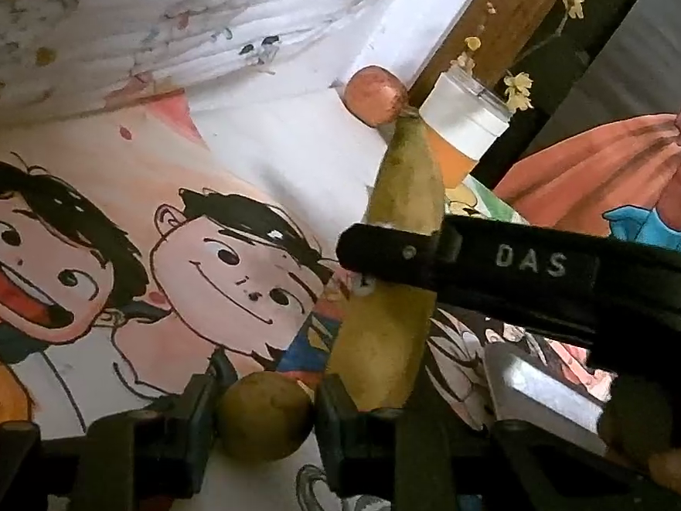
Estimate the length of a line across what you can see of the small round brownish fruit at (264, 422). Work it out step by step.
Actual size ≈ 2.3 cm
Edge pixels: (264, 371), (264, 461)
Size in pixels = 461 − 371 = 90 px
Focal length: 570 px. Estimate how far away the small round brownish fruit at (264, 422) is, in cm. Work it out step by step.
Depth = focal length × actual size ÷ size in pixels = 570 × 2.3 ÷ 90 = 14.6 cm
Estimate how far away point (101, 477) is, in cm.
7.8
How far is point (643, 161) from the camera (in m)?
0.702
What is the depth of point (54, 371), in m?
0.149
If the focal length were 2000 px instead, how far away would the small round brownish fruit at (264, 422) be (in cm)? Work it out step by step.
Depth = focal length × actual size ÷ size in pixels = 2000 × 2.3 ÷ 90 = 51.1 cm
